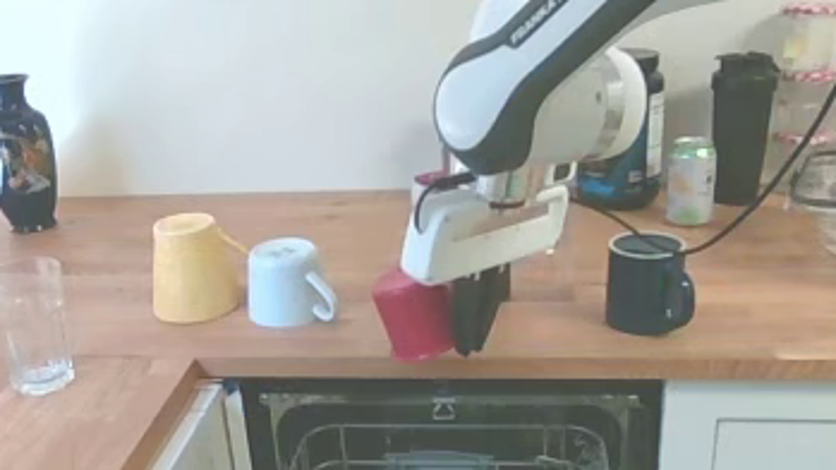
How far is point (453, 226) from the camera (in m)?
0.85
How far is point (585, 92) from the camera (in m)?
0.73
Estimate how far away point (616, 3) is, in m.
0.61
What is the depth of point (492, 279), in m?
0.93
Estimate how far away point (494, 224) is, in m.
0.89
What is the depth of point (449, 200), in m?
0.85
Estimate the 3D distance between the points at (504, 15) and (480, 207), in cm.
16.8
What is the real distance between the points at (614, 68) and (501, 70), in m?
0.12
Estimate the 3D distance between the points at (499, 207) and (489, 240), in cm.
3.6
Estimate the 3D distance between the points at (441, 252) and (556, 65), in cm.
23.5
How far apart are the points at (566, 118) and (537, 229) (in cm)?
22.7
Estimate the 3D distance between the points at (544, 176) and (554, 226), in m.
0.10
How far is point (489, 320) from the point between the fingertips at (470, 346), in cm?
3.5
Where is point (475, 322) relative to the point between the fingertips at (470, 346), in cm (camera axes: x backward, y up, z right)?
2.8, 2.5, 0.1
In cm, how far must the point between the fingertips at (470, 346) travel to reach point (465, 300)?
6.2
